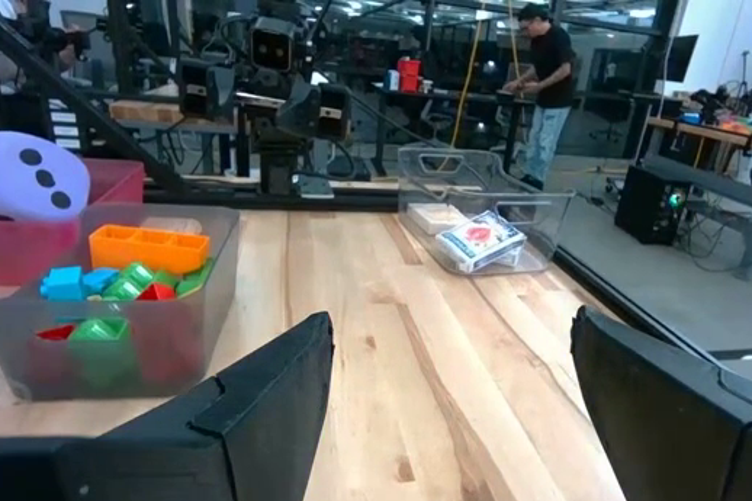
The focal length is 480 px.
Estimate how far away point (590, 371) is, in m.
0.098
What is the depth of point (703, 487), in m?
0.066
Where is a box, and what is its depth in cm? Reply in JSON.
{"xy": [167, 341], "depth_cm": 32.0}
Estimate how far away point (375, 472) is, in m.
0.300
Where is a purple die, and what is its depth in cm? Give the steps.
Pixel: (22, 176)
Endpoints: (23, 134), (23, 220)
Apparent size = 220 - 134 = 86 px
True size ≈ 7.9 cm
Depth = focal length · true size / apparent size = 480 · 7.9 / 86 = 44.1 cm
